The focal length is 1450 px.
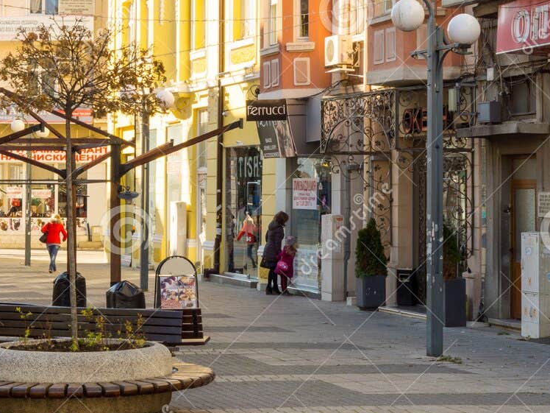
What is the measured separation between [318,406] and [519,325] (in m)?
9.06

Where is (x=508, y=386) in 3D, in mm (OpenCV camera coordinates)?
(2351, 1812, 14757)

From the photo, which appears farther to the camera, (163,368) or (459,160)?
(459,160)

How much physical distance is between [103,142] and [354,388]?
8.49 m

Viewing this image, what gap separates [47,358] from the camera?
11.2m

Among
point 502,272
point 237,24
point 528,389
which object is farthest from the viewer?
point 237,24

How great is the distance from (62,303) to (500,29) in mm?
7234

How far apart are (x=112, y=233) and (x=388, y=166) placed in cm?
580

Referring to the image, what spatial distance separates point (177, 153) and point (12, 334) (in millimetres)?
26114

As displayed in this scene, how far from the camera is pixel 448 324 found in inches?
871

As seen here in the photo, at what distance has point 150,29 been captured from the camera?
4306cm

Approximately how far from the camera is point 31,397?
10.9m

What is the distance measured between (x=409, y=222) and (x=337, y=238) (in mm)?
2161

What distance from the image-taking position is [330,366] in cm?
1649

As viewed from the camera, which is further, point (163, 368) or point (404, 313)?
point (404, 313)

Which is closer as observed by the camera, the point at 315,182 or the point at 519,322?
the point at 519,322

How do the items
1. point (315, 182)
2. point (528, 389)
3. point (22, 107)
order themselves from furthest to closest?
point (315, 182), point (22, 107), point (528, 389)

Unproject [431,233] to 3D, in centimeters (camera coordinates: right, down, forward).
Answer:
(184, 32, 1715)

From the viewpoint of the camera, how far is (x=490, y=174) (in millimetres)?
22363

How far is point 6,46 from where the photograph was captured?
57527 millimetres

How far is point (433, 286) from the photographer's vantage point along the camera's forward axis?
17167mm

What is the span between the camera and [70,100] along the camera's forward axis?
14.4m

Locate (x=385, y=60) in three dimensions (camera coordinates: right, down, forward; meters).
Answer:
(1.86, -2.45, 24.33)
